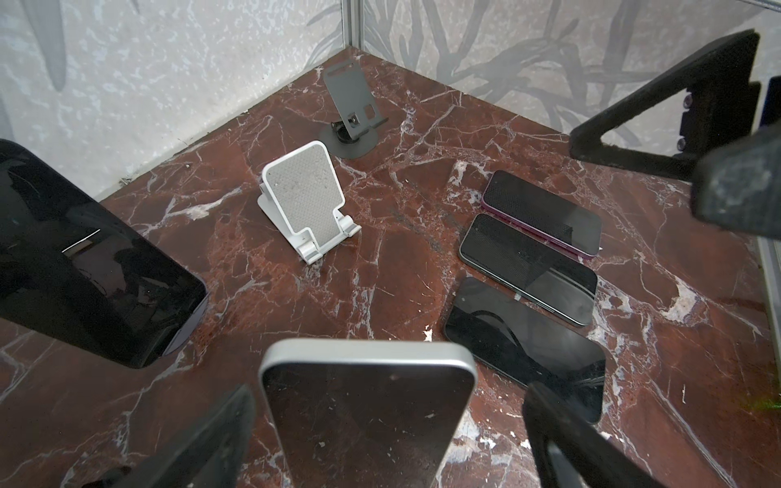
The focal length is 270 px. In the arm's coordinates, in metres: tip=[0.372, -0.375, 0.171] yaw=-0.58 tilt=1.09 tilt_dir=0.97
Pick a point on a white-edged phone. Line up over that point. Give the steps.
White-edged phone: pixel (367, 402)
Going straight down, the gripper lands at: (387, 401)
Error right in the image ≈ -0.007 m
Error up in the image ≈ -0.001 m
Image right, in the arm's axes = (cos(yaw), sin(yaw)) = (cos(-0.58), sin(-0.58)) = (0.836, -0.548)
Image up, in the arm's axes = (-sin(yaw), cos(yaw)) = (0.548, 0.836)
Move = error right × image right + error up × image up = -0.007 × (0.836, -0.548) + (-0.001) × (0.548, 0.836) = (-0.006, 0.003) m
Goal = tip + move = (0.372, -0.375) + (-0.006, 0.003) = (0.366, -0.372) m
Length of the move = √((-0.006)² + 0.003²) = 0.007 m
Lined up before moving (within 0.02 m)? 0.007 < 0.02, so yes
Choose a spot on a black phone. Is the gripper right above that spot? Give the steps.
Black phone: pixel (527, 346)
Going straight down, the gripper lands at: (387, 401)
Error right in the image ≈ 0.139 m
Error up in the image ≈ 0.063 m
Image right, in the arm's axes = (cos(yaw), sin(yaw)) = (cos(-0.58), sin(-0.58)) = (0.836, -0.548)
Image up, in the arm's axes = (-sin(yaw), cos(yaw)) = (0.548, 0.836)
Move = error right × image right + error up × image up = 0.139 × (0.836, -0.548) + 0.063 × (0.548, 0.836) = (0.151, -0.024) m
Goal = tip + move = (0.372, -0.375) + (0.151, -0.024) = (0.523, -0.399) m
Length of the move = √(0.151² + (-0.024)²) = 0.153 m
Lined up (within 0.02 m)? 0.153 ≥ 0.02, so no
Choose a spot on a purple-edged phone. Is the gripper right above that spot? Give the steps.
Purple-edged phone: pixel (538, 210)
Going straight down, the gripper lands at: (387, 401)
Error right in the image ≈ 0.201 m
Error up in the image ≈ 0.221 m
Image right, in the arm's axes = (cos(yaw), sin(yaw)) = (cos(-0.58), sin(-0.58)) = (0.836, -0.548)
Image up, in the arm's axes = (-sin(yaw), cos(yaw)) = (0.548, 0.836)
Move = error right × image right + error up × image up = 0.201 × (0.836, -0.548) + 0.221 × (0.548, 0.836) = (0.289, 0.075) m
Goal = tip + move = (0.372, -0.375) + (0.289, 0.075) = (0.661, -0.300) m
Length of the move = √(0.289² + 0.075²) = 0.299 m
Lined up (within 0.02 m)? 0.299 ≥ 0.02, so no
